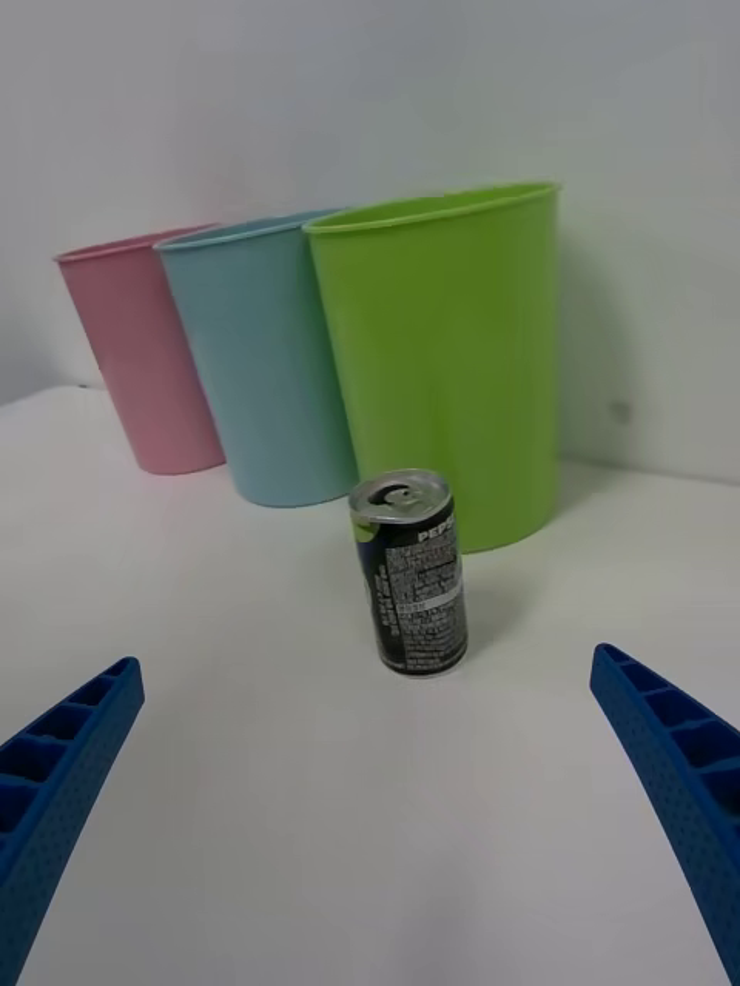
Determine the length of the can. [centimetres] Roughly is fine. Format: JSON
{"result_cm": 11}
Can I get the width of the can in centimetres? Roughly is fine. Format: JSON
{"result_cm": 5}
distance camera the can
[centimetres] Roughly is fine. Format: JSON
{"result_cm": 30}
